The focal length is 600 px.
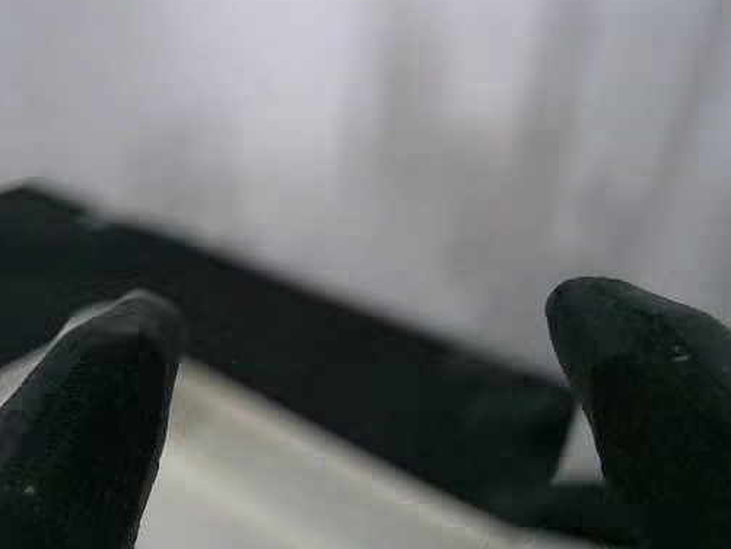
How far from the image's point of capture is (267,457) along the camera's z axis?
32.7 cm

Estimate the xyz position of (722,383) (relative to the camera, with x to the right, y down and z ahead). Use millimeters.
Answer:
(40, 12, 70)

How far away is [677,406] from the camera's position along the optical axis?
7.2 centimetres

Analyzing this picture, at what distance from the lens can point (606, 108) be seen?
43.6cm

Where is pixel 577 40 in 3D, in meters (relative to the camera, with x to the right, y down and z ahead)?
(0.151, -0.168, 0.424)

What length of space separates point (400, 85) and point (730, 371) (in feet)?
1.527

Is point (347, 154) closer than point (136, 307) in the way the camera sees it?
No

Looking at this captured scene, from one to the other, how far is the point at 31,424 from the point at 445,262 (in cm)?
50.6

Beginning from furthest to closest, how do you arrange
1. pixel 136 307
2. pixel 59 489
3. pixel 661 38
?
pixel 661 38, pixel 136 307, pixel 59 489

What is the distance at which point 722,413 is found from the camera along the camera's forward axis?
67mm

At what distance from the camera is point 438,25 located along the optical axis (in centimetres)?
46.5

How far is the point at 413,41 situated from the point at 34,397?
468 mm

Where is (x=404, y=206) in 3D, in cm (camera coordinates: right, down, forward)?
(3.6, -6.3, 55.4)

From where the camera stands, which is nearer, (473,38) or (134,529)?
(134,529)

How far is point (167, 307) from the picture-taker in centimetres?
9.6

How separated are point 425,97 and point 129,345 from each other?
1.491ft

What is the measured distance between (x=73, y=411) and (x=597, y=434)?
0.230ft

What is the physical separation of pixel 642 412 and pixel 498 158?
17.22 inches

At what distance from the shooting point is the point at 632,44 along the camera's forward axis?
1.344 ft

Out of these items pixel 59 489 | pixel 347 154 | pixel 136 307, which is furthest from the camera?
pixel 347 154

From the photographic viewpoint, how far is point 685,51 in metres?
0.397

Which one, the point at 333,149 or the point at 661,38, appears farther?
the point at 333,149

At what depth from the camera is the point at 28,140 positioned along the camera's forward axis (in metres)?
0.812
